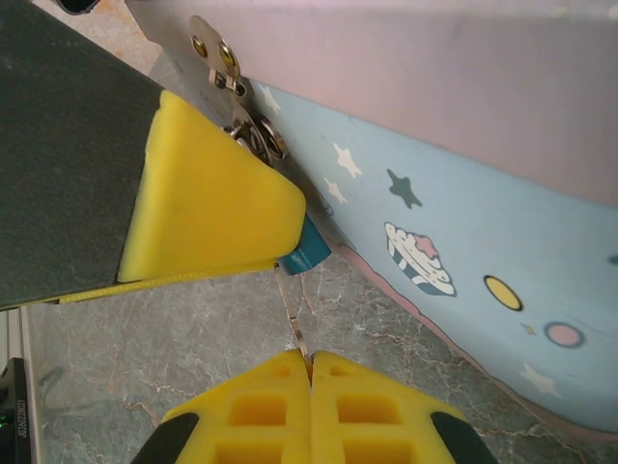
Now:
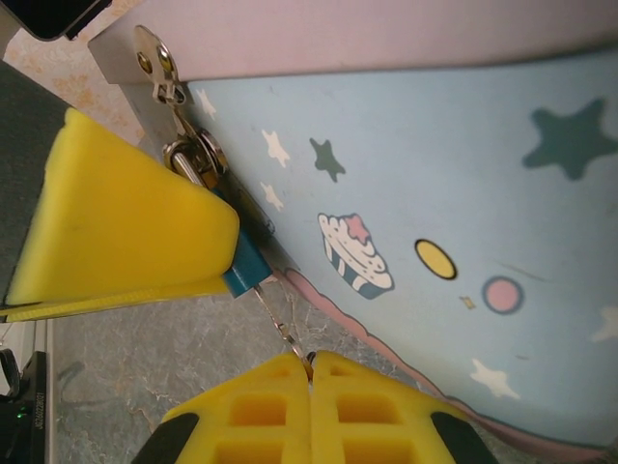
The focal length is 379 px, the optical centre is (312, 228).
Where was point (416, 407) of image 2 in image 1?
on the gripper
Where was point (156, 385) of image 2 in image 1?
[155, 376]
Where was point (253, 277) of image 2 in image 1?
moved
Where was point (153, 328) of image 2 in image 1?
[145, 319]
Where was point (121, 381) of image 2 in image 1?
[114, 377]
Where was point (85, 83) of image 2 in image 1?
hidden
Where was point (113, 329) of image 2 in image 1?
[100, 325]
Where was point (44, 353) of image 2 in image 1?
[22, 359]
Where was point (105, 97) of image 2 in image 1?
hidden
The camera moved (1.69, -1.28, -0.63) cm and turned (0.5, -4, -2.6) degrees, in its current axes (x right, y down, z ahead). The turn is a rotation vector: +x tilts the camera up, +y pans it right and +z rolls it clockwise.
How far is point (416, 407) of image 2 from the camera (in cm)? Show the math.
Match in image 1: it moves with the camera, so can't triangulate
Depth by eye ~ 6.6 cm
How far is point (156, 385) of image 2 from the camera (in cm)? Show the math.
Match in image 1: (155, 376)
Lens distortion: small
With the camera's turn undone = (155, 376) rotated by (-0.5, 4, 2.6) degrees = (178, 369)
Parallax in x = 178 - 156 = 22 px
Pixels from centre = 178 - 312 = -134 px
Depth = (focal length * move right - pixels from centre * move ahead) / parallax = (379 * 1.69 - (-134) * (-0.63)) / 22 = (640.51 - 84.42) / 22 = 556.09 / 22 = 25.3 cm
